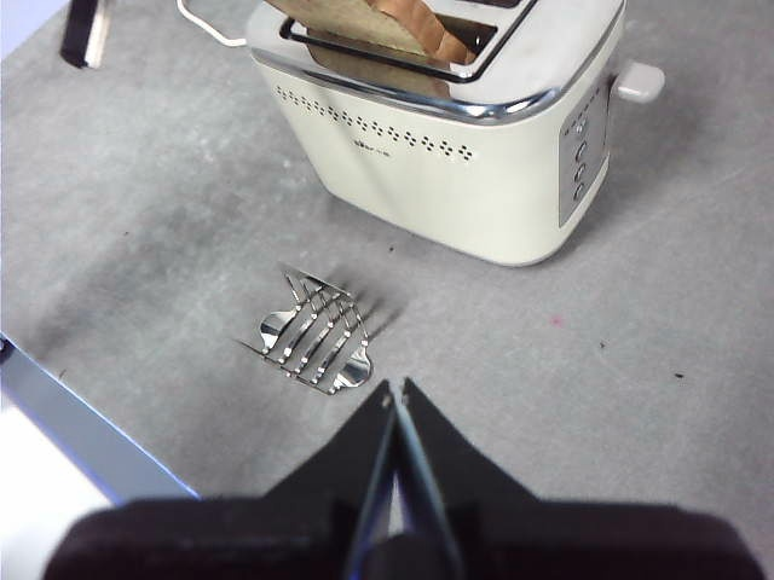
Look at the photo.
how far ahead along the gripper direction is the rack seen at (318,334)
Use cm. Roughly is fine. Format: JSON

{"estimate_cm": 32}

Tell me which way, left or right, the TCP should go for the rack seen at (318,334). Format: JSON

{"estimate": "left"}

